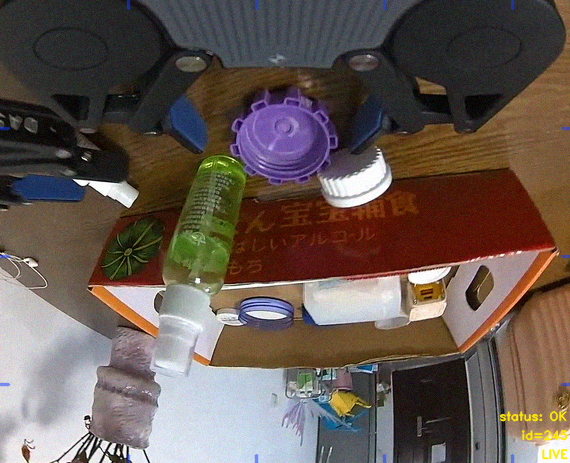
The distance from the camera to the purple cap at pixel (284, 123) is 6 inches.
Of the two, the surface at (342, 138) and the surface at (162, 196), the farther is the surface at (162, 196).
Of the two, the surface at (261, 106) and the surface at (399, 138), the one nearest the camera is the surface at (261, 106).
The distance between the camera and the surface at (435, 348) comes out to 12 inches.
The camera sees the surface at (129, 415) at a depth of 16 inches.
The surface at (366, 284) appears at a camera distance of 9 inches.
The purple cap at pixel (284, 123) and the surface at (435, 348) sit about 12 inches from each other.
